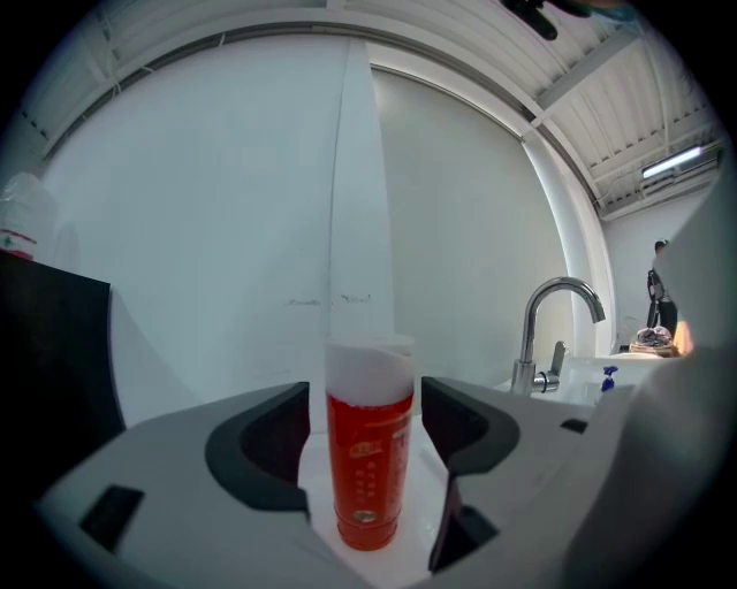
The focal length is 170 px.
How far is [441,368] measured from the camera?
0.44 meters

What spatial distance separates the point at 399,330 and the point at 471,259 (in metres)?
0.35

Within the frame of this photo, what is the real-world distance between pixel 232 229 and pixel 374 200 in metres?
0.23

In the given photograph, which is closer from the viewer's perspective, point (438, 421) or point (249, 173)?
point (438, 421)

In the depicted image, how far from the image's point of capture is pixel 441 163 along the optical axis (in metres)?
0.56

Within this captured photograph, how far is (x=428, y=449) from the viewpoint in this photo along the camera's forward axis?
0.20 metres

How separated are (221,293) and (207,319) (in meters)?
0.04

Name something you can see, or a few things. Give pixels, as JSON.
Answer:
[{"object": "bottle", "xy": [370, 472]}]

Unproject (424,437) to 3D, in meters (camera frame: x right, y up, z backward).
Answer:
(0.088, -0.226, -0.221)

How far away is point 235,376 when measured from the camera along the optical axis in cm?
18.9

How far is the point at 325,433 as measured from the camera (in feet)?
0.68

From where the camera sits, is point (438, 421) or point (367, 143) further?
point (367, 143)

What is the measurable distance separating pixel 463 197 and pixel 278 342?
0.73m

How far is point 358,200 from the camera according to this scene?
0.26m

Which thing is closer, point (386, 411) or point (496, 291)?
point (386, 411)

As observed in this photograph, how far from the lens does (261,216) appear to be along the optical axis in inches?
8.79

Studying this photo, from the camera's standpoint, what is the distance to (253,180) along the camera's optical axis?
0.739 ft

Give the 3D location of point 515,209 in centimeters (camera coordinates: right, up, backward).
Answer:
(75.2, 43.5, -68.0)
